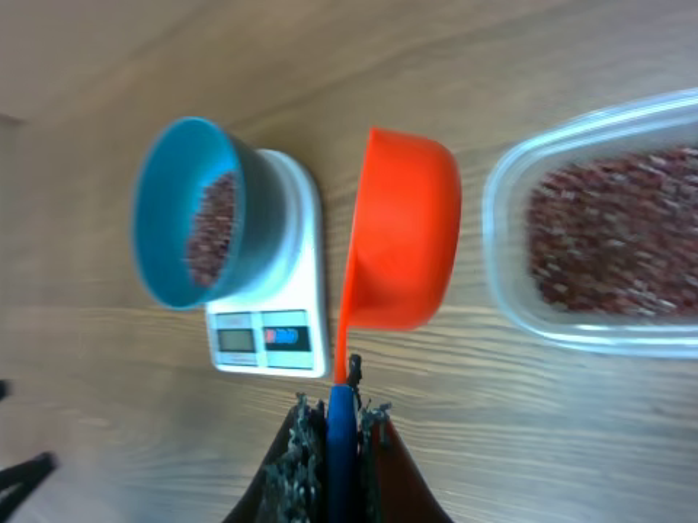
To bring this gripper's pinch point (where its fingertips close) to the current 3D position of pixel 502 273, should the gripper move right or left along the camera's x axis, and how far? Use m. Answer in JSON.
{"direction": "right", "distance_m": 0.086}

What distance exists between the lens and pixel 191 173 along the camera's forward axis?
47.5 centimetres

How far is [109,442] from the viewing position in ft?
2.211

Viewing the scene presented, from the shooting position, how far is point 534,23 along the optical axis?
13.15 inches

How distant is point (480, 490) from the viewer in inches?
13.39

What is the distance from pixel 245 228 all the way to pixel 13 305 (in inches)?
32.86

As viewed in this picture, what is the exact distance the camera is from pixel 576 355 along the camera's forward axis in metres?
0.306

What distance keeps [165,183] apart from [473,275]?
0.312 m

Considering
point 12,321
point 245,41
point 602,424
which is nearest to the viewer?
point 602,424

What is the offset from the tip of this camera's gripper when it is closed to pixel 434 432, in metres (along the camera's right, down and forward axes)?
(0.066, 0.098, 0.271)

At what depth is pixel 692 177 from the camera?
0.247m

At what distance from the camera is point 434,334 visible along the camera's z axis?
14.56 inches

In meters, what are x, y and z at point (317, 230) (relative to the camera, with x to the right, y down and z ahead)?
(-0.028, -0.029, 0.431)

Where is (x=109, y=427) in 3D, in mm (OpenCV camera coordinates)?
(-342, 239, 676)

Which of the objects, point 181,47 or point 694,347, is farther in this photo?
point 181,47

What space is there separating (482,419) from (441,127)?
226 millimetres

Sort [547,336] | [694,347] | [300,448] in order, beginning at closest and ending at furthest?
1. [300,448]
2. [694,347]
3. [547,336]

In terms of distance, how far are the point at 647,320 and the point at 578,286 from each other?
0.040 m

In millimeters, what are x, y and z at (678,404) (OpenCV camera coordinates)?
(192, 83, 270)

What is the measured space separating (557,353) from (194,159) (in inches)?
14.42

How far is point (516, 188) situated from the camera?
274 mm

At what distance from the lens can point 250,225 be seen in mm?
370

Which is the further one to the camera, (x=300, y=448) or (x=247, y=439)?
(x=247, y=439)

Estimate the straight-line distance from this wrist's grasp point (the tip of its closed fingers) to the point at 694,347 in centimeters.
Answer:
19.5

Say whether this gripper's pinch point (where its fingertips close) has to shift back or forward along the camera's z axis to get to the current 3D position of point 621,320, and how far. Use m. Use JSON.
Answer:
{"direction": "forward", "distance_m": 0.170}

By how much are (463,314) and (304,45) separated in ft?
1.031

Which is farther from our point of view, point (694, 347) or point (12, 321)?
point (12, 321)
